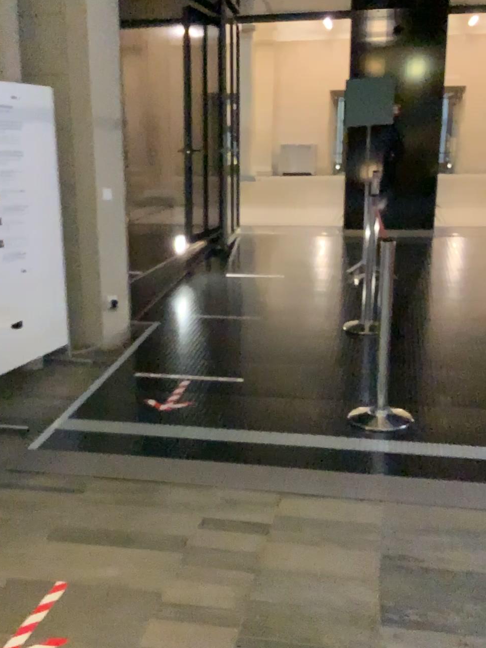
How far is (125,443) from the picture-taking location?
4241mm

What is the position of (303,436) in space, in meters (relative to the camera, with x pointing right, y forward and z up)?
(0.32, 4.30, -0.60)

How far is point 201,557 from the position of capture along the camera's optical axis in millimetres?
3116

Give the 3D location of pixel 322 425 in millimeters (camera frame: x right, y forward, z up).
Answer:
(446, 4576, -572)

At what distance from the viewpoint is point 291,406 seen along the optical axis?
16.0 feet

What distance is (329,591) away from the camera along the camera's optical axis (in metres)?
2.88

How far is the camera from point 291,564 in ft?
10.1

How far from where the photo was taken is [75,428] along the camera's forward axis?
14.5ft

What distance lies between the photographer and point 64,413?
463cm

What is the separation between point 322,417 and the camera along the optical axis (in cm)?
473

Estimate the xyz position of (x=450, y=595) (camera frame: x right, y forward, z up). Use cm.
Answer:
(74, 286, -96)

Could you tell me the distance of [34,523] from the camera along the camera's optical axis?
3.38 metres
